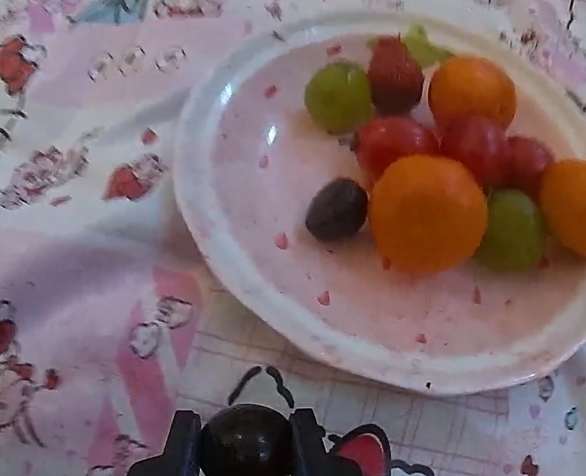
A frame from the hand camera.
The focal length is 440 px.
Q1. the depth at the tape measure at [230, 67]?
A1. The camera can't see the tape measure from here.

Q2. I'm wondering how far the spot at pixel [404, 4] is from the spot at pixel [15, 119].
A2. roughly 232 mm

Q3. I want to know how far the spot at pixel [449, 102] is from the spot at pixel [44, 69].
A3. roughly 217 mm

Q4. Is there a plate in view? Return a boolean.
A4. true

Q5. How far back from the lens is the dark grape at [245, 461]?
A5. roughly 100 mm

